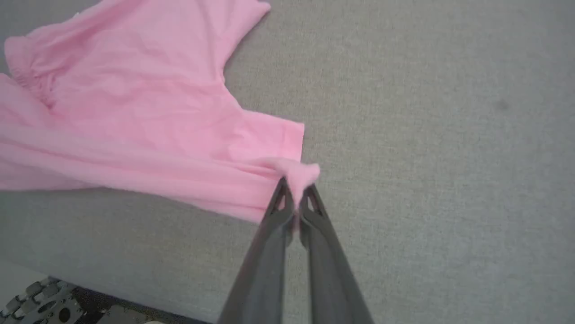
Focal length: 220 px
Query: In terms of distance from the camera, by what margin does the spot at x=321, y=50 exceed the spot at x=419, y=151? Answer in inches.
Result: 1.4
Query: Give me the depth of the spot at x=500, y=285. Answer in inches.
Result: 6.4
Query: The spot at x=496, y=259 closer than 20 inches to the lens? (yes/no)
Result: yes
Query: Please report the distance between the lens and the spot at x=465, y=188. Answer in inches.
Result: 7.2
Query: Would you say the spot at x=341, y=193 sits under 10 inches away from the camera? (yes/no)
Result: yes
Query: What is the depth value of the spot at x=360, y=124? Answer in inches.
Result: 7.9
